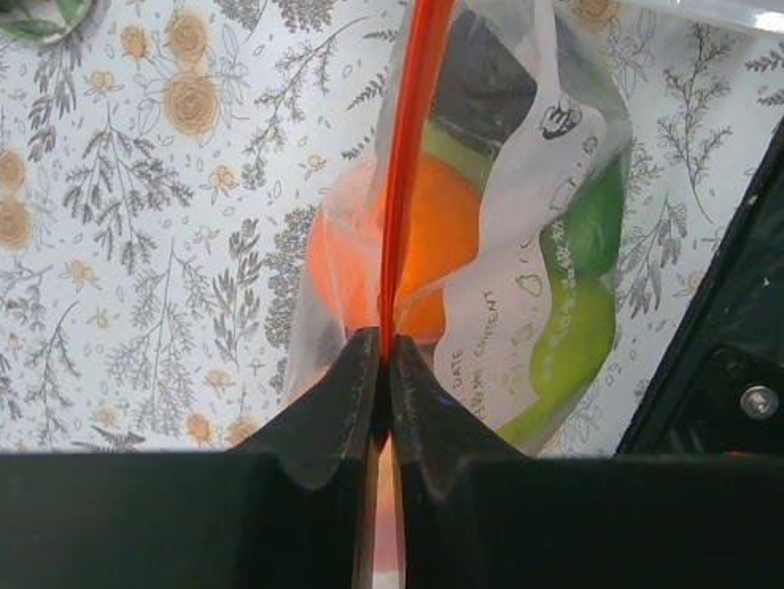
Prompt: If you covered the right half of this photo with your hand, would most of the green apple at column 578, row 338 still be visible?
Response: No.

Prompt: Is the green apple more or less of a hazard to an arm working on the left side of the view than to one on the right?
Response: Less.

